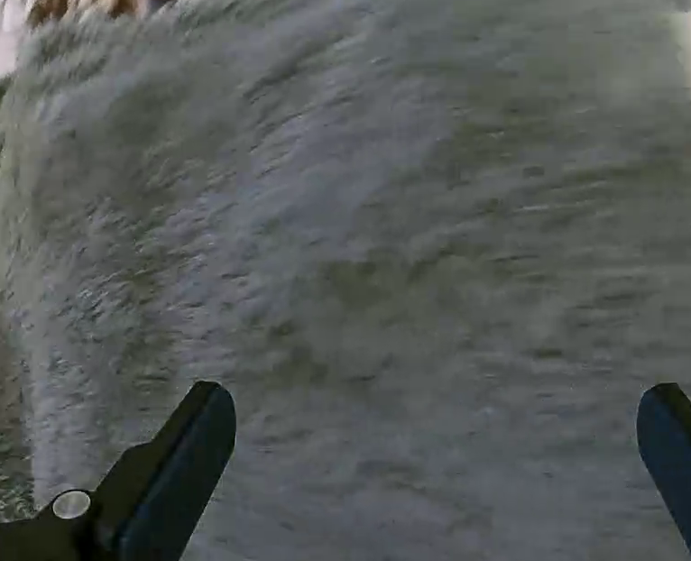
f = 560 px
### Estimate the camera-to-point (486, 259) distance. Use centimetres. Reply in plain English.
From where the picture was taken, point (486, 259) is about 16.9 centimetres away.

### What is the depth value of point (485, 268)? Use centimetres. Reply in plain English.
Point (485, 268) lies at roughly 16.9 centimetres from the camera.

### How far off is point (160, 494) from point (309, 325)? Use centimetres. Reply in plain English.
Straight-line distance, point (309, 325) to point (160, 494): 10.7 centimetres.

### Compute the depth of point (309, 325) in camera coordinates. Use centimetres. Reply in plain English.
The camera is separated from point (309, 325) by 18.4 centimetres.

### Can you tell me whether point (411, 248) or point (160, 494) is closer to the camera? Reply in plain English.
For point (411, 248) versus point (160, 494), closer to the camera is point (160, 494).

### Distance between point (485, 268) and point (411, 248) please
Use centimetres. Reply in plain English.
Measured point to point, point (485, 268) and point (411, 248) are 2.4 centimetres apart.

